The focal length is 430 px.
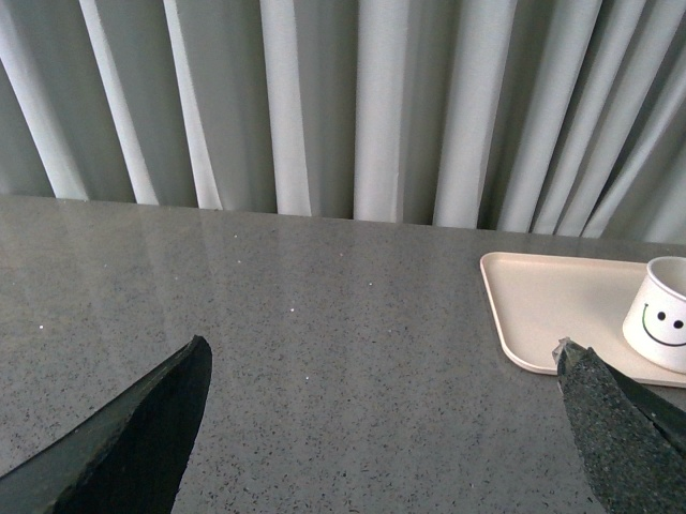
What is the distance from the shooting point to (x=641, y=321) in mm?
432

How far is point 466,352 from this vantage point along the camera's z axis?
1.444 ft

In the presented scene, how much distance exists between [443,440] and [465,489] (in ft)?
0.138

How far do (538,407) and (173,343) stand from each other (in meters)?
0.362

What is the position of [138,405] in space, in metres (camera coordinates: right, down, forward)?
(-0.035, 0.025, 0.074)

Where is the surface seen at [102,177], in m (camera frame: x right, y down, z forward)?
(-0.423, -0.152, 0.749)

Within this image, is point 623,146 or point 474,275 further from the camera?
point 623,146

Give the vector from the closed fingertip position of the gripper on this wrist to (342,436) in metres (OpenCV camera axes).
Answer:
(-0.009, 0.122, 0.251)

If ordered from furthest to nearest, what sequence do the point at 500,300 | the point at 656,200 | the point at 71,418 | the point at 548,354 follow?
the point at 656,200, the point at 500,300, the point at 548,354, the point at 71,418

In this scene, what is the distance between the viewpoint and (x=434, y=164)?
0.671m

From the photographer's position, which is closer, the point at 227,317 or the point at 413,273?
the point at 227,317

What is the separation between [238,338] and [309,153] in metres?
0.318

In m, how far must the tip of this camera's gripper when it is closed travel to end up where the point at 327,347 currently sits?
0.348

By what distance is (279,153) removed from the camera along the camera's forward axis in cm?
65.5

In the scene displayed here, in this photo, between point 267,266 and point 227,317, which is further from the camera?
point 267,266

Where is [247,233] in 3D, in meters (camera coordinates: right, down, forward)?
(-0.146, -0.045, 0.655)

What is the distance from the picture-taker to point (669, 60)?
20.80 inches

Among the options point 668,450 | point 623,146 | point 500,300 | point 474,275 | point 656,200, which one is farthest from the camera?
point 656,200

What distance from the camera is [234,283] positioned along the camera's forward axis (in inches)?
21.26

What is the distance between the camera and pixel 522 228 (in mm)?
684

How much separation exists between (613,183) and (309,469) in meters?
0.591

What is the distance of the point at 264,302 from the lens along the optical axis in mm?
508

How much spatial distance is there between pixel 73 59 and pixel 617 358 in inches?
32.31

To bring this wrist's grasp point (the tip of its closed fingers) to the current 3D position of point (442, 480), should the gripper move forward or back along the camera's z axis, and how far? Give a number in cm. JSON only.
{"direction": "forward", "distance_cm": 22.1}

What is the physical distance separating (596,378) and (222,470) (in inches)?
12.19

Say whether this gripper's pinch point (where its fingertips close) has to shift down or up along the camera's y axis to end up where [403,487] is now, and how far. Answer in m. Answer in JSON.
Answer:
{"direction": "down", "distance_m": 0.146}

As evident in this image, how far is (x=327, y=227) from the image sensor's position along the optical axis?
2.228 feet
